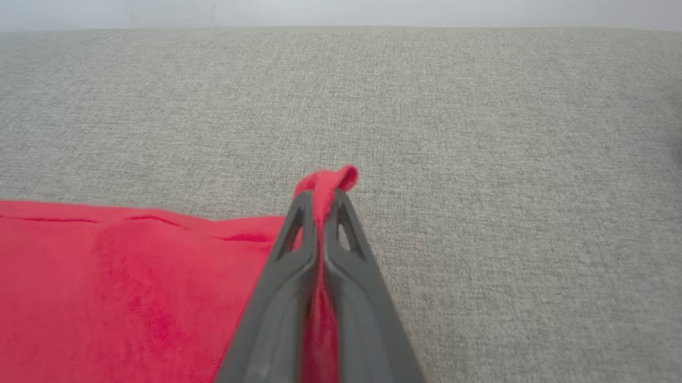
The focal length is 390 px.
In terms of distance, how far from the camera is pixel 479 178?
0.538ft

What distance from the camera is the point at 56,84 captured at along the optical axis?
0.24 metres

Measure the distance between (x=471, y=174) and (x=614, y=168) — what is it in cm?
6.1

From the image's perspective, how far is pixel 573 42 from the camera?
0.25 meters

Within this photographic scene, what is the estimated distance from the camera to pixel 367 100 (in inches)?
8.22

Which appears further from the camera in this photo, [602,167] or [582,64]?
[582,64]

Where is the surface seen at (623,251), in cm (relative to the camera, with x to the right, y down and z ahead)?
(10.2, 2.2, 13.8)

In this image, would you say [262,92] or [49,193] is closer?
[49,193]

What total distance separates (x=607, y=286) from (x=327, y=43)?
0.21 metres

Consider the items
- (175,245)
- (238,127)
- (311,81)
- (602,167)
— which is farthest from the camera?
(311,81)

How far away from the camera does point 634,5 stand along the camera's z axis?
0.39 metres

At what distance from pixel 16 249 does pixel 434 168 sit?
17.1 centimetres

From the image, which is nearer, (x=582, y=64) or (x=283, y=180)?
(x=283, y=180)

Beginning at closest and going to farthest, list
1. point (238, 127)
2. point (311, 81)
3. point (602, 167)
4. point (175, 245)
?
point (175, 245)
point (602, 167)
point (238, 127)
point (311, 81)

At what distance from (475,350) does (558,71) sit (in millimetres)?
179

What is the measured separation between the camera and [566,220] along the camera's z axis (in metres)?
0.15

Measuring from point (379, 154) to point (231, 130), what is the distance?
77 mm

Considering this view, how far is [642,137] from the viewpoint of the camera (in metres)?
0.18

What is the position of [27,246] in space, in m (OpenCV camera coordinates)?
(-0.122, 0.021, 0.144)

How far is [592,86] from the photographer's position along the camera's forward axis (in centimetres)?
20.9

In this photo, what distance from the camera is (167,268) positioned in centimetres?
13.1

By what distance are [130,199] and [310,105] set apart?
0.328ft

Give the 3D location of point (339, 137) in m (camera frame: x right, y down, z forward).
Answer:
(-0.001, -0.026, 0.187)
